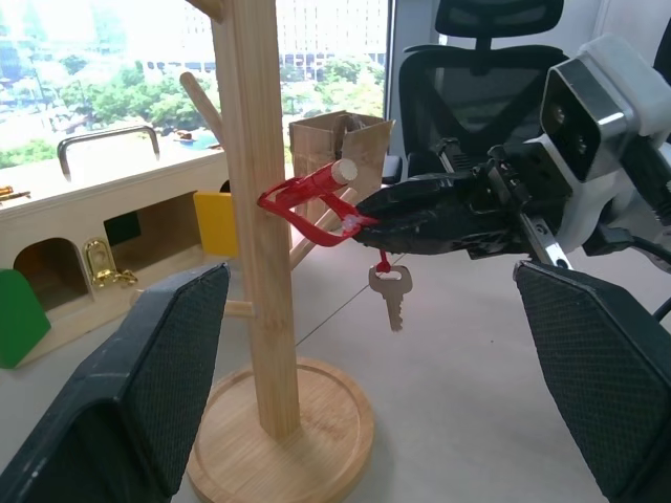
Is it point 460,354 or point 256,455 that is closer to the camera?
point 256,455

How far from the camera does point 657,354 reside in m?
0.061

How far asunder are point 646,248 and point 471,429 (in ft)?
0.527

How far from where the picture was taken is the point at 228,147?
18.8 cm

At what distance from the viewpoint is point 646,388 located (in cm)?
6.1

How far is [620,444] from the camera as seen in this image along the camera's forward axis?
0.219ft

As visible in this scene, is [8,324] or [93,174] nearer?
[8,324]

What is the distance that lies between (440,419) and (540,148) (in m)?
0.197

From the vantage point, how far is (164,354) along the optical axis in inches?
2.61

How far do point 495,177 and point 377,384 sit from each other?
0.192 meters

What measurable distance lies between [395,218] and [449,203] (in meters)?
0.029

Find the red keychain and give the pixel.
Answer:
(315, 204)

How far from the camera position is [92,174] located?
0.393 meters

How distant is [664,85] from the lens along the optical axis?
15.4 centimetres

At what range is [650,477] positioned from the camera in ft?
0.206

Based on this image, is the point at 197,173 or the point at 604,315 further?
the point at 197,173

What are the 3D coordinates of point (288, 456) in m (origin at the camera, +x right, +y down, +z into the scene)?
(-0.029, 0.128, 0.259)

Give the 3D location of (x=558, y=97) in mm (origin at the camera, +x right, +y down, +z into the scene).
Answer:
(96, -67, 176)
